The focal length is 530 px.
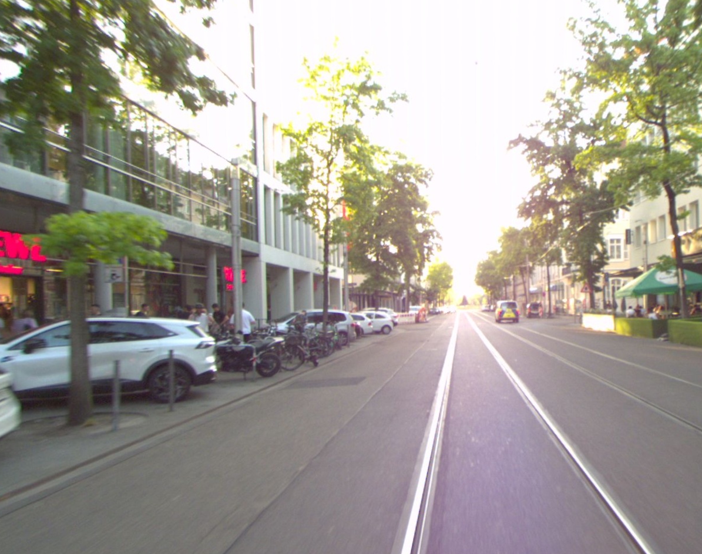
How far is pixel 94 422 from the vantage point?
32.0ft

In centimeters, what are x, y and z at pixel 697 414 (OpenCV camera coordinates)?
(505, 200, 681)

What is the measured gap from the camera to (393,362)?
16.4 m

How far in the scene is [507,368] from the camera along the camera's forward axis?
1325 cm

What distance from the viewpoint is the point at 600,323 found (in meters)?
29.1

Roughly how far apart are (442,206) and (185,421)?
4926 centimetres

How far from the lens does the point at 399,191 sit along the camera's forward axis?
1397 inches

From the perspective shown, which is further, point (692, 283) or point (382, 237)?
point (382, 237)

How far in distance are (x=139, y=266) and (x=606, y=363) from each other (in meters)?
11.1

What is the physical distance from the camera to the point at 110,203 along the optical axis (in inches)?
627

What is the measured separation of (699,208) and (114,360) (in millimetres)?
30325

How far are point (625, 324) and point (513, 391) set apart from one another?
17.8 metres

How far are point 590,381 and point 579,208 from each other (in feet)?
81.7

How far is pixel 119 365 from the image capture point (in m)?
10.3

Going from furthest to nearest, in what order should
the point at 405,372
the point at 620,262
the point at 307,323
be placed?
the point at 620,262
the point at 307,323
the point at 405,372

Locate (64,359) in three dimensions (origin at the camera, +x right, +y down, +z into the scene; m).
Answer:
(-4.54, 1.41, 10.05)

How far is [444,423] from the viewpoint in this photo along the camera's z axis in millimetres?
7357

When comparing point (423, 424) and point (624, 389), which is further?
point (624, 389)

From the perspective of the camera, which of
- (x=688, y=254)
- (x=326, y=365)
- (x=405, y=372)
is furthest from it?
(x=688, y=254)

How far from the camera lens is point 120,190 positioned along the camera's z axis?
666 inches

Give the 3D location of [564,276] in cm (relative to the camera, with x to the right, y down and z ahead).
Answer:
(2812, -20, 6554)

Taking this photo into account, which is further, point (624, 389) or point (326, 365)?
point (326, 365)

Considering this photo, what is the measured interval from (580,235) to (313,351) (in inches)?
932
